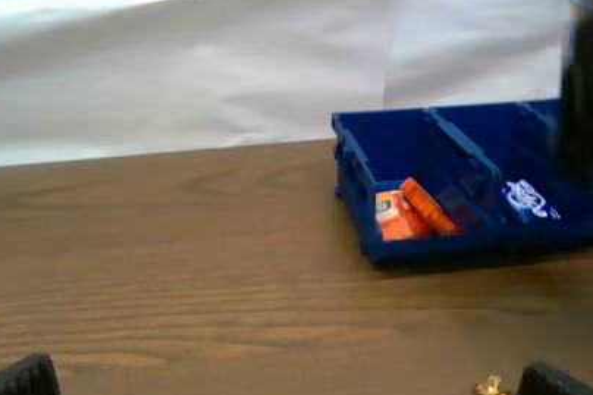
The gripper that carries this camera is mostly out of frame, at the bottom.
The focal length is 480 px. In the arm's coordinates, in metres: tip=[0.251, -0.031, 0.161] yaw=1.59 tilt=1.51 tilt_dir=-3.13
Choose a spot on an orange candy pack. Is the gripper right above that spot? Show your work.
Orange candy pack: at (410, 213)
Spot straight below the gripper: below the image
Offset right in the image ~ 0.092 m
Offset up in the image ~ 0.291 m
Image right, in the arm's axes = (cos(yaw), sin(yaw)) = (cos(1.59), sin(1.59)) = (-0.019, 1.000)
Image up, in the arm's axes = (-sin(yaw), cos(yaw)) = (-1.000, -0.019)
Move = offset right * image right + offset up * image up = 0.092 * (-0.019, 1.000) + 0.291 * (-1.000, -0.019) = (-0.293, 0.086) m
New position = tip + move = (0.251, -0.031) + (-0.293, 0.086) = (-0.042, 0.055) m
Distance to move = sqrt((-0.293)**2 + 0.086**2) = 0.305 m
Lined up (within 0.02 m)? 0.305 >= 0.02, so no
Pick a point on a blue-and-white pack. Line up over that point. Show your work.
Blue-and-white pack: at (529, 200)
Spot straight below the gripper: below the image
Offset right in the image ~ 0.200 m
Offset up in the image ~ 0.314 m
Image right, in the arm's axes = (cos(yaw), sin(yaw)) = (cos(1.59), sin(1.59)) = (-0.019, 1.000)
Image up, in the arm's axes = (-sin(yaw), cos(yaw)) = (-1.000, -0.019)
Move = offset right * image right + offset up * image up = 0.200 * (-0.019, 1.000) + 0.314 * (-1.000, -0.019) = (-0.318, 0.194) m
New position = tip + move = (0.251, -0.031) + (-0.318, 0.194) = (-0.067, 0.163) m
Distance to move = sqrt((-0.318)**2 + 0.194**2) = 0.373 m
Lined up before moving (within 0.02 m)? 0.373 >= 0.02, so no
